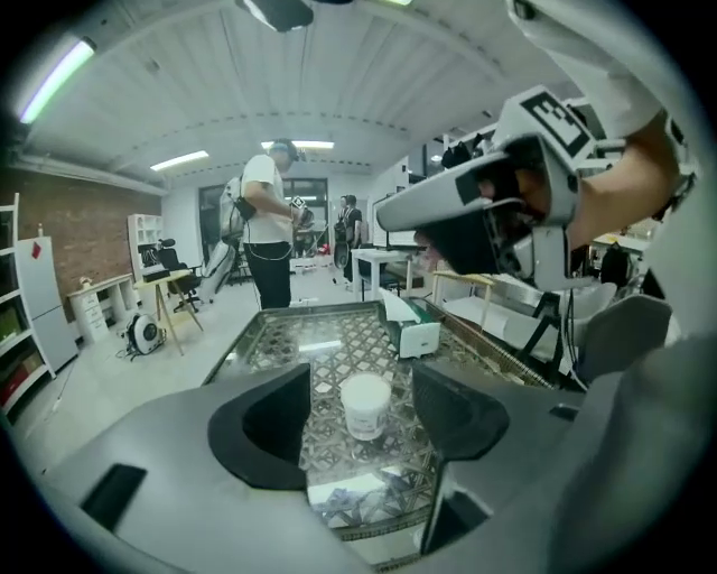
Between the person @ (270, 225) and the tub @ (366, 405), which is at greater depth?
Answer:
My answer is the person.
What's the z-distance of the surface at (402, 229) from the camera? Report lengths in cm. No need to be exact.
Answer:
Roughly 13 centimeters.
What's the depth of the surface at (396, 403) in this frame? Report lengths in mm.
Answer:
About 244 millimeters from the camera.
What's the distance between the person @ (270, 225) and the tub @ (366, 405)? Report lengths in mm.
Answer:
I get 1065 millimeters.
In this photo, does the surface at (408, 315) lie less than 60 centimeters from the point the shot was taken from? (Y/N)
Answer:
Y
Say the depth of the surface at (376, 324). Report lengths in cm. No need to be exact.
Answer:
Around 50 centimeters.
